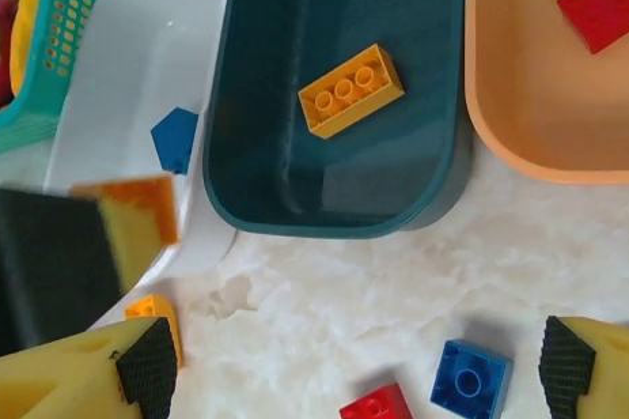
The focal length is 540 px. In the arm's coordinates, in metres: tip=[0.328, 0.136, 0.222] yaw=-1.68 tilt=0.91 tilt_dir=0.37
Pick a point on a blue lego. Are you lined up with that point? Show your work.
Blue lego: pixel (472, 381)
Where the gripper would land if lowered straight down: (574, 328)
Offset right in the picture ≈ -0.049 m
Offset up in the picture ≈ -0.024 m
Picture right, in the arm's axes = (cos(yaw), sin(yaw)) = (cos(-1.68), sin(-1.68)) = (-0.109, -0.994)
Picture up, in the arm's axes = (-sin(yaw), cos(yaw)) = (0.994, -0.109)
Move = offset right * picture right + offset up * picture up = -0.049 * (-0.109, -0.994) + (-0.024) * (0.994, -0.109) = (-0.019, 0.051) m
Target = tip + move = (0.328, 0.136) + (-0.019, 0.051) = (0.309, 0.187) m
Length of the move = sqrt((-0.019)^2 + 0.051^2) = 0.054 m
Lined up (within 0.02 m)? 0.054 >= 0.02, so no
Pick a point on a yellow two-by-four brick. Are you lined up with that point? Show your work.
Yellow two-by-four brick: pixel (363, 85)
Where the gripper would land if lowered straight down: (574, 328)
Offset right in the picture ≈ -0.105 m
Offset up in the picture ≈ 0.147 m
Picture right, in the arm's axes = (cos(yaw), sin(yaw)) = (cos(-1.68), sin(-1.68)) = (-0.109, -0.994)
Picture up, in the arm's axes = (-sin(yaw), cos(yaw)) = (0.994, -0.109)
Move = offset right * picture right + offset up * picture up = -0.105 * (-0.109, -0.994) + 0.147 * (0.994, -0.109) = (0.158, 0.088) m
Target = tip + move = (0.328, 0.136) + (0.158, 0.088) = (0.486, 0.224) m
Length of the move = sqrt(0.158^2 + 0.088^2) = 0.181 m
Lined up (within 0.02 m)? 0.181 >= 0.02, so no
